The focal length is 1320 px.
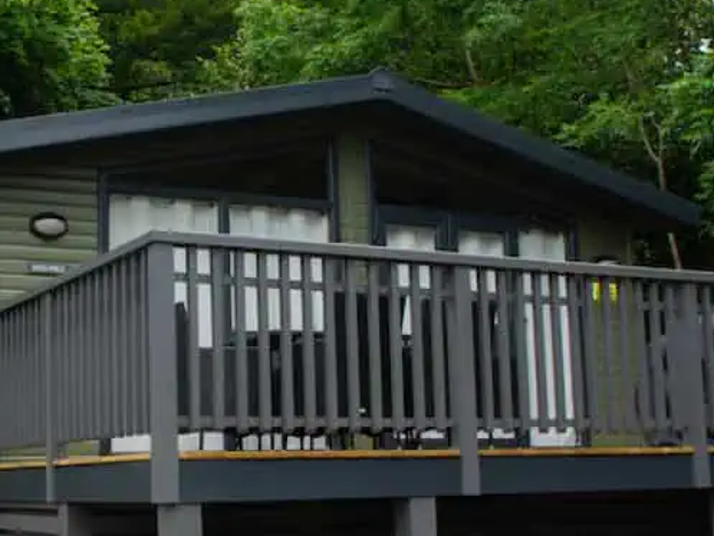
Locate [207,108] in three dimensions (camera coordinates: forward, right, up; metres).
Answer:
(8.75, -1.00, 1.06)

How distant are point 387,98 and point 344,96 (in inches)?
12.4

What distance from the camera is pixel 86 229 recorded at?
8.85m

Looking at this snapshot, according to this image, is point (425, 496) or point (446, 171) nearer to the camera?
point (425, 496)

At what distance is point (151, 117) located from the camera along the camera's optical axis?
8.61 m

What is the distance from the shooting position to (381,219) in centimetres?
994

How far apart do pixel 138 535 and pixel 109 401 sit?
1364 millimetres

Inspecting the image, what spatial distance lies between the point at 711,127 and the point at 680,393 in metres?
6.92

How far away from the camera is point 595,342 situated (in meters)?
7.48

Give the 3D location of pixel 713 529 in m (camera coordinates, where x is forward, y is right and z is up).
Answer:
(7.86, 2.04, -1.51)

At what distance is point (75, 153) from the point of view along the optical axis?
876 cm

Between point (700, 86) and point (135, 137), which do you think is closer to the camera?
point (135, 137)

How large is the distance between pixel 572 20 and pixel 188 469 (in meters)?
12.6

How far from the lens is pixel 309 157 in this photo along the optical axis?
32.1ft

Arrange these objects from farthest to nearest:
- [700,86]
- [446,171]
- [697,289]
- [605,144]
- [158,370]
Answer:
[605,144], [700,86], [446,171], [697,289], [158,370]

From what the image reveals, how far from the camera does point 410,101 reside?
31.0 feet

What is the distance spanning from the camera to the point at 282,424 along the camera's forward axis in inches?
244

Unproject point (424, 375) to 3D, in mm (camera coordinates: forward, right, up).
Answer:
(6792, 338, -550)

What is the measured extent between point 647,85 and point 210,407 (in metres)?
12.3

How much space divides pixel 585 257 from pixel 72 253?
14.1 ft

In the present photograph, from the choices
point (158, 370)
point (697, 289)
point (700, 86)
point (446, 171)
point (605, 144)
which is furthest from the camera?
point (605, 144)

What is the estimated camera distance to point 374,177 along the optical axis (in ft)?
32.8

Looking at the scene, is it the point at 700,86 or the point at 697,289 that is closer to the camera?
the point at 697,289
